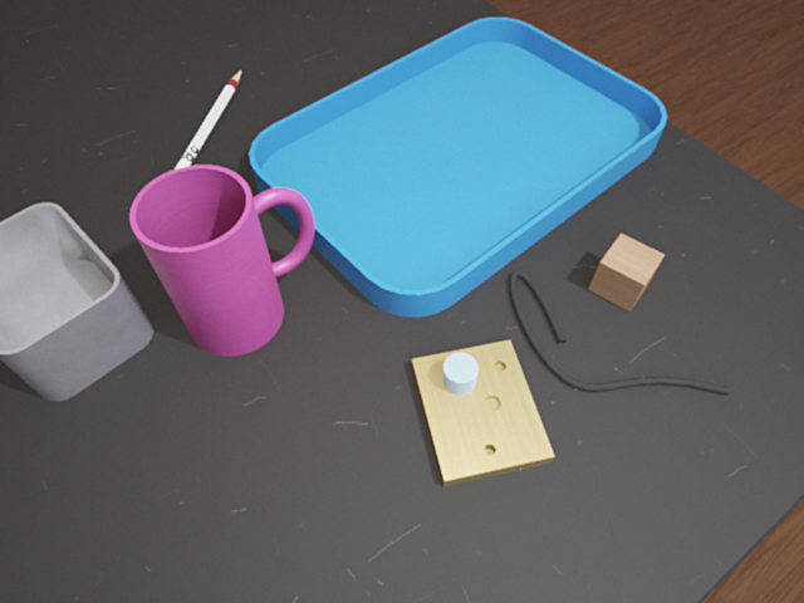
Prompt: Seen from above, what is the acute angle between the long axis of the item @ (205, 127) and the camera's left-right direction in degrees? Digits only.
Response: 78

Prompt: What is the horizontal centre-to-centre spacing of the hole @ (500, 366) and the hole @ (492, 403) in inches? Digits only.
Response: 1.1

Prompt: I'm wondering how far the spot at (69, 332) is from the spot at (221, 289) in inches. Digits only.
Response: 3.8

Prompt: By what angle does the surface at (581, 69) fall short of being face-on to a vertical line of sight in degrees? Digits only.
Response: 90

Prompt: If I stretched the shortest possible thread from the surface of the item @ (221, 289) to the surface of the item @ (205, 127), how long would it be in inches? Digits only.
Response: 4.7

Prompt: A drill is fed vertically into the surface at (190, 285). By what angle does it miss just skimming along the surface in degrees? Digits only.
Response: 0

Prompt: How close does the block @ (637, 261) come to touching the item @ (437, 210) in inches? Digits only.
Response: 1.9

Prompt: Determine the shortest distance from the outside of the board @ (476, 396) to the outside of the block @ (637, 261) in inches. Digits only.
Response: 3.1

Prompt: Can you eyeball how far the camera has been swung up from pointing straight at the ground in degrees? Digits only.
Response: 35

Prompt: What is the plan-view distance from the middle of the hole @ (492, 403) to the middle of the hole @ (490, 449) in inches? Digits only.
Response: 1.2

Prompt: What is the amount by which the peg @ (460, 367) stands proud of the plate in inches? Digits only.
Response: 0.7

